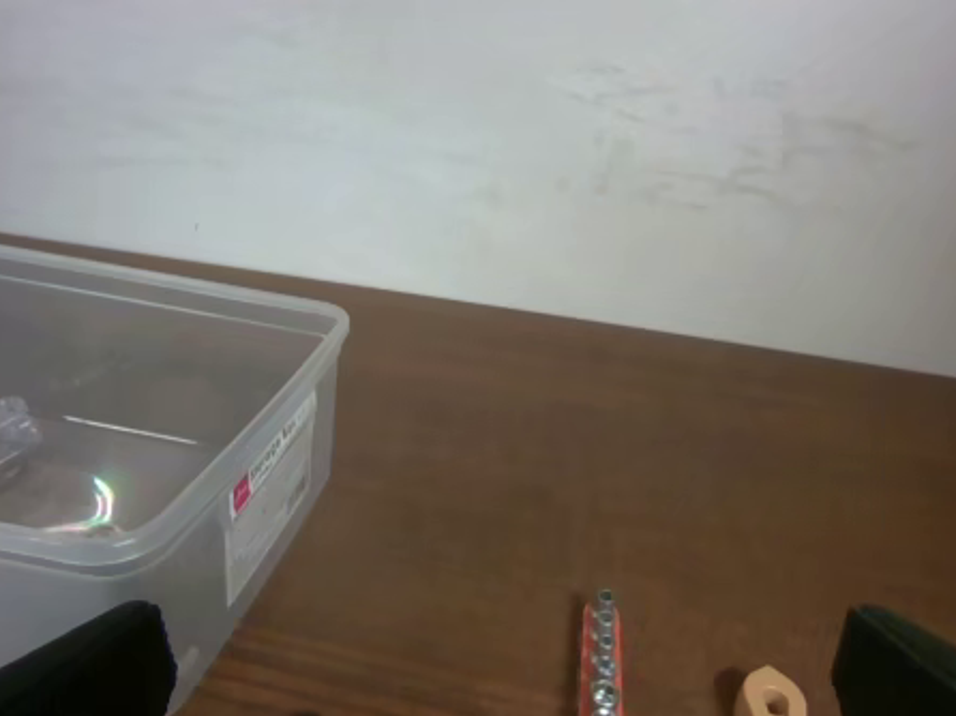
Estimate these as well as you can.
Question: Seen from the camera, to align the gripper with the wooden handle, should I move the gripper right or left?
Answer: right

Question: Which side of the image centre has room free of the container at [82, 406], left or right?
Answer: right

Question: Right or left: which direction should I push the container at [82, 406] to widen its gap from the photo's centre line?
Answer: left

Question: As the camera sees it, are both 'the gripper isn't left of the wooden handle' and 'the wooden handle isn't right of the gripper' true?
Answer: no

